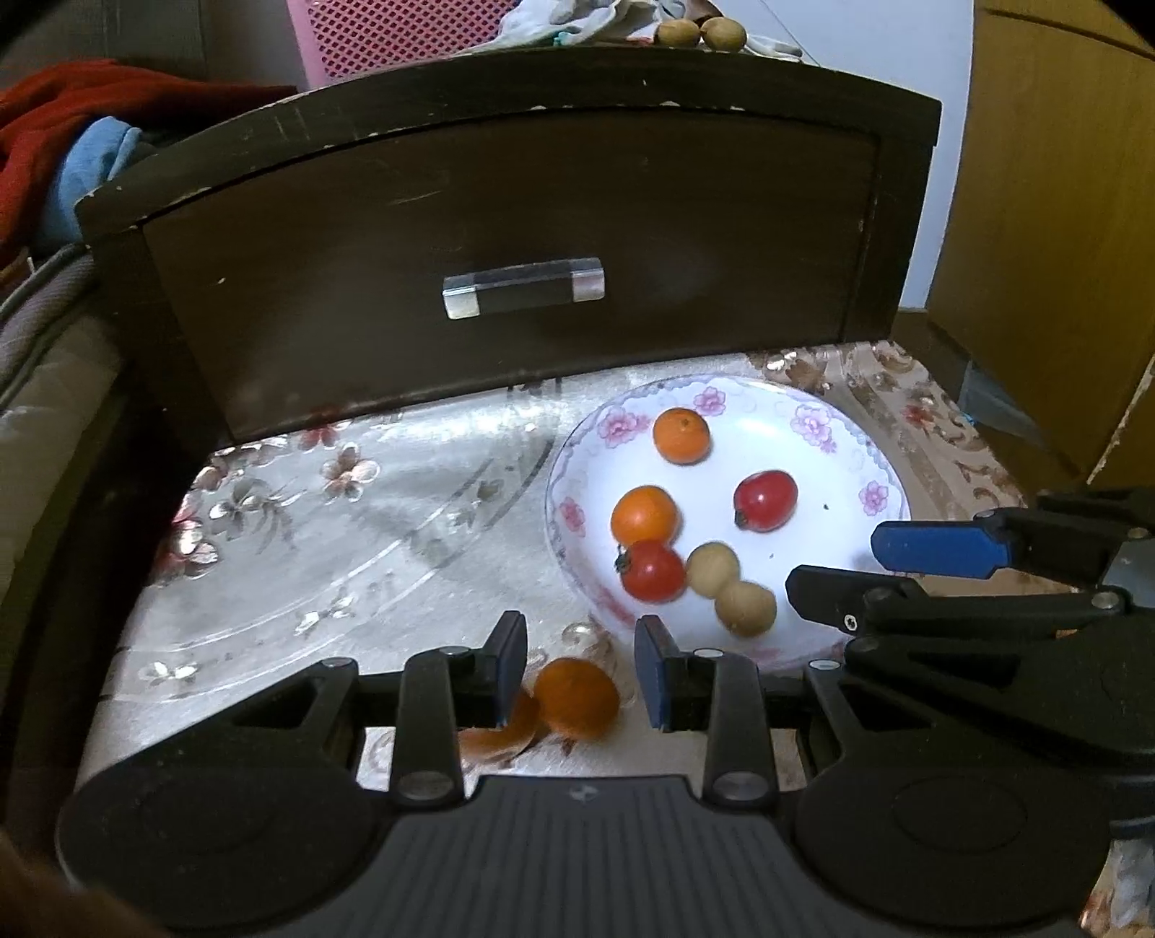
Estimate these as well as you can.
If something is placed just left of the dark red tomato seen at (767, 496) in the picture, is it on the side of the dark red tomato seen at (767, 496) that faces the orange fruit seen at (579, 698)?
yes
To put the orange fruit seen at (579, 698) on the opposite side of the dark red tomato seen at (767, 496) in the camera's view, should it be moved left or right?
right
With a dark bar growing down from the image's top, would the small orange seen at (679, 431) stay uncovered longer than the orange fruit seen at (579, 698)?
no
